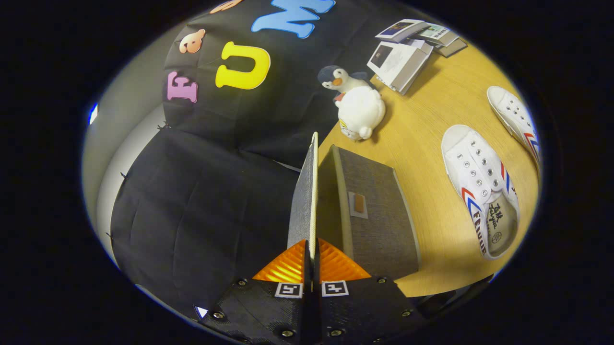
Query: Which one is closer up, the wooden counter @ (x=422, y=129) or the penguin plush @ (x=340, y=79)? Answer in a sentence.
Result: The wooden counter is nearer.
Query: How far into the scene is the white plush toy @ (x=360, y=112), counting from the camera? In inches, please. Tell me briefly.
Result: Somewhere near 14.5 inches.
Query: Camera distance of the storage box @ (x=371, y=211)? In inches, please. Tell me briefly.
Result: Roughly 8.2 inches.
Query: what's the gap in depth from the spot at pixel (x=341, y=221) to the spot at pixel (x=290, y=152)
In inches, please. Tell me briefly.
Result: Around 33.2 inches deeper.
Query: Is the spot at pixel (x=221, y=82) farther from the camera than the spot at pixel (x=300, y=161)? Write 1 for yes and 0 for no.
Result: 0
